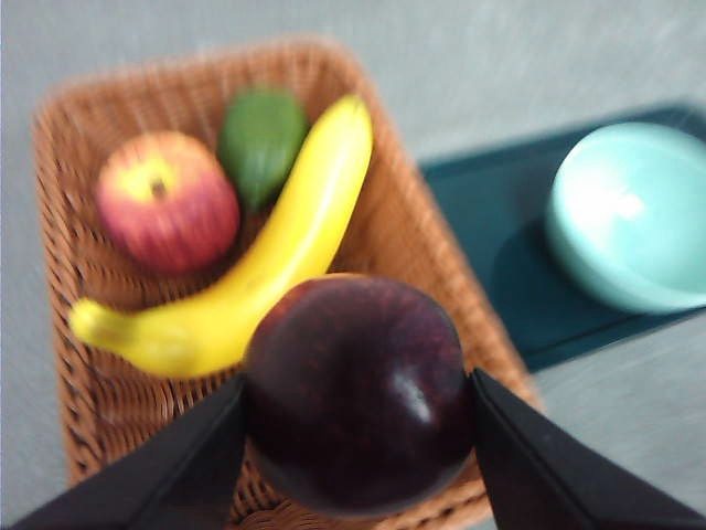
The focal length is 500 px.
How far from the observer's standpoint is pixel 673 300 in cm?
27.7

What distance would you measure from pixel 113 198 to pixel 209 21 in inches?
9.57

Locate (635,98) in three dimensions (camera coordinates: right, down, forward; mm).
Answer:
(227, -138, 417)

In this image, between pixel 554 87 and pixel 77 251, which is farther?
pixel 554 87

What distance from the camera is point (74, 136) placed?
0.949 feet

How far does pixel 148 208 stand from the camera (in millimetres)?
251

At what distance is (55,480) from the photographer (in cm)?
25.8

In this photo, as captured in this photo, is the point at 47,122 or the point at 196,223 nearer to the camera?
the point at 196,223

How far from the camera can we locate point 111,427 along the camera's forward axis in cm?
22.1

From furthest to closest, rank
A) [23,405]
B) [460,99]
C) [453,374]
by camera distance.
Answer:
[460,99], [23,405], [453,374]

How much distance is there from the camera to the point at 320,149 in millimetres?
287

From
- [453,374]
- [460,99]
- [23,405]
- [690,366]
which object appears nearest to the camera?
[453,374]

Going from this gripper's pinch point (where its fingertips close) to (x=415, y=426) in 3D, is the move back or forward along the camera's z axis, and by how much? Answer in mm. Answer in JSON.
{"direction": "back", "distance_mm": 25}

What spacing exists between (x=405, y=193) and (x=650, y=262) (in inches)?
7.16

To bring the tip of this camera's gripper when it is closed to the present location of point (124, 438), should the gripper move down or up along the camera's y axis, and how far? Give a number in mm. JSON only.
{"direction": "down", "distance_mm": 48}

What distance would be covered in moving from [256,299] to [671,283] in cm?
26.0

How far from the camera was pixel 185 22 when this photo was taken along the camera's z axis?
42.2 cm

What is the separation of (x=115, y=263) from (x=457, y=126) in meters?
0.26

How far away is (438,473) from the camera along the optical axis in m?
0.10

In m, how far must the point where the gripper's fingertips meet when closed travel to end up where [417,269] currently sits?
0.16

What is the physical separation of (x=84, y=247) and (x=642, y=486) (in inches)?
10.27

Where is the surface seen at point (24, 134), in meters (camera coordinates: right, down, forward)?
(-0.239, -0.093, 0.357)

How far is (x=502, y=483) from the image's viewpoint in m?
0.10

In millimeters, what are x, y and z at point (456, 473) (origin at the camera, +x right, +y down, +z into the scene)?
(20, 44, 107)

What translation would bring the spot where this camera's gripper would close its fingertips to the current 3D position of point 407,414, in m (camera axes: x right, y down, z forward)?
(0.008, -0.001, -0.025)

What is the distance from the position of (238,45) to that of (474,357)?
321 millimetres
